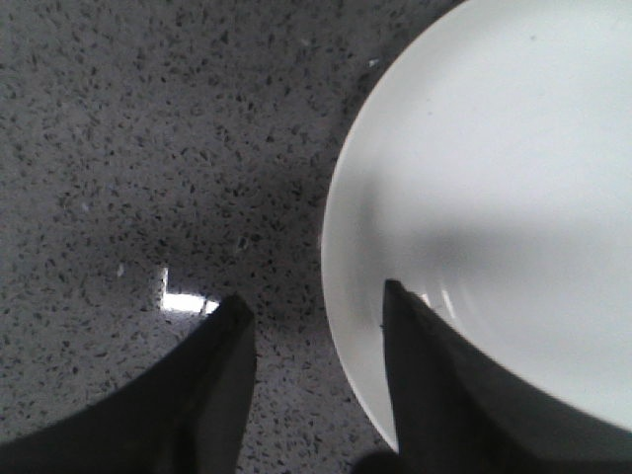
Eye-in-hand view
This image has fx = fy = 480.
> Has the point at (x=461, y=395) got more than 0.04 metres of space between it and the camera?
Yes.
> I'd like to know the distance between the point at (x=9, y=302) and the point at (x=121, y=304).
That's roughly 4 centimetres.
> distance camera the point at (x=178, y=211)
Depth: 17 centimetres.
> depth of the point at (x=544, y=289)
Roughly 17 centimetres.
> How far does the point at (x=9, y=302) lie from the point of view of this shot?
The depth is 17 centimetres.
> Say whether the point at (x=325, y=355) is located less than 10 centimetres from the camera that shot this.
No.
